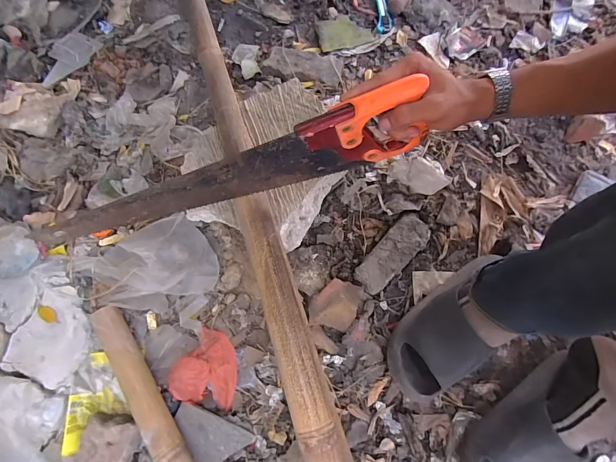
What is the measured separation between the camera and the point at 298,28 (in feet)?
2.411

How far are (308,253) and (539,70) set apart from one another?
0.401m

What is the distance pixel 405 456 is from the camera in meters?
0.517

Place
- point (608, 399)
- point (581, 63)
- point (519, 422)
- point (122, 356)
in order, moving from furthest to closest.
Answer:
point (122, 356)
point (519, 422)
point (608, 399)
point (581, 63)

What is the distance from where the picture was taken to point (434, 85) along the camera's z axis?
35.1cm

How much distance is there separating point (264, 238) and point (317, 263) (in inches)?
6.42

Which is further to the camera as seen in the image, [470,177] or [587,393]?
[470,177]

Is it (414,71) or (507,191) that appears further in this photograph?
(507,191)

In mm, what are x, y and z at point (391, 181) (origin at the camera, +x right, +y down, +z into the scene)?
(152, -91, 601)

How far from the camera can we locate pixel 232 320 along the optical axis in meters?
0.582

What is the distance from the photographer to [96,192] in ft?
2.065

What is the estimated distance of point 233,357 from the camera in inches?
21.64

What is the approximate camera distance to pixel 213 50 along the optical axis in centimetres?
59.4

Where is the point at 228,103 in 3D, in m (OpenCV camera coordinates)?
(-0.135, -0.217, 0.566)

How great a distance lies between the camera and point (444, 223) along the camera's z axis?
599mm

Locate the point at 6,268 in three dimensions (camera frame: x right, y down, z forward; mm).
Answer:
(-512, 64, 564)

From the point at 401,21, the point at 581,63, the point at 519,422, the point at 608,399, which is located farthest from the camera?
the point at 401,21

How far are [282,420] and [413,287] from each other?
1.030 ft

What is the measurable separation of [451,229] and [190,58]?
63.9 cm

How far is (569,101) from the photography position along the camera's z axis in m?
0.363

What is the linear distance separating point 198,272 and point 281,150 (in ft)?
0.963

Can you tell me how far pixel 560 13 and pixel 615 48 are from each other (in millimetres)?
599

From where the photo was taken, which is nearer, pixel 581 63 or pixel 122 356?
pixel 581 63
